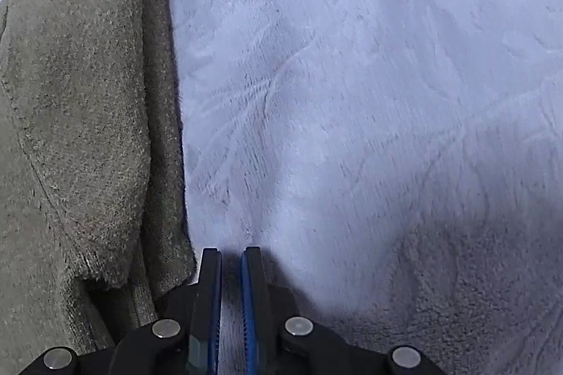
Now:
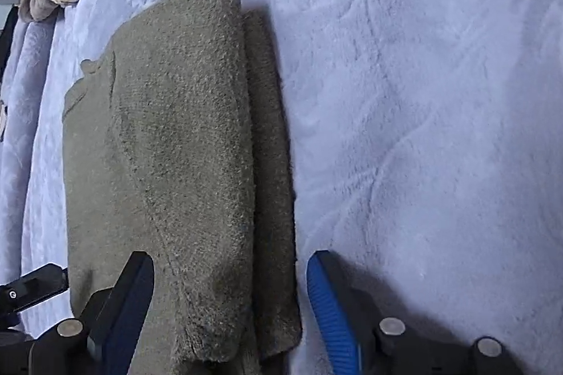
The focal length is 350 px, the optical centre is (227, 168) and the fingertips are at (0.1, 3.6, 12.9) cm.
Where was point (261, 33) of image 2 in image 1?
out of view
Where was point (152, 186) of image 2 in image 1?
[32, 122]
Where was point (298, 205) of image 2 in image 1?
[187, 132]
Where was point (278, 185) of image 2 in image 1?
[168, 113]
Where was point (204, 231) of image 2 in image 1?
[88, 157]
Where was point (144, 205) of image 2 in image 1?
[20, 144]
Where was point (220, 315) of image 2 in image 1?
[113, 227]
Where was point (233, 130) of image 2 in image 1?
[130, 56]
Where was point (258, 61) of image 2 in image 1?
[154, 10]
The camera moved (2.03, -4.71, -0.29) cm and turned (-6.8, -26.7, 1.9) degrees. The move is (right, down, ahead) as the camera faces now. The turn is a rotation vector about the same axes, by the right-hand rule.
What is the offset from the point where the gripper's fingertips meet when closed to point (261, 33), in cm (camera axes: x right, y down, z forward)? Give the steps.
Same point in image 1: out of view, so can't triangulate
Depth by eye ≈ 14.2 cm
Right of the camera ≈ 1.5 cm
Down from the camera ≈ -5.8 cm
Offset = (right, down, depth) − fingertips = (1.5, -5.8, 14.2) − (0.1, 3.6, 12.9) = (1.4, -9.4, 1.3) cm
Is that point where the fingertips would close? no
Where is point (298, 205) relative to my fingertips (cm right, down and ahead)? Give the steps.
Same point in image 1: (187, 132)
Lens distortion: small
Without the rotation = (187, 132) rotated by (6.8, 26.7, -1.9) degrees = (355, 84)
Parallax in y = 84 − 205 = -121 px
Pixels from centre = 84 − 168 = -84 px
Depth = (focal length × move down − pixels from centre × move ahead) ÷ parallax = (350 × (-4.71) − (-84) × (-0.29)) ÷ (-121) = (-1648.5 − 24.36) ÷ (-121) = -1672.86 ÷ (-121) = 13.8 cm
Right of the camera = (x − centre x) × depth ÷ focal length = (298 − 227) × 13.8 ÷ 350 = 2.8 cm
Down from the camera = (y − centre y) × depth ÷ focal length = (205 − 168) × 13.8 ÷ 350 = 1.5 cm
Offset = (right, down, depth) − fingertips = (2.8, 1.5, 13.8) − (0.1, 3.6, 12.9) = (2.7, -2.1, 0.9) cm
Is that point where the fingertips would close? no
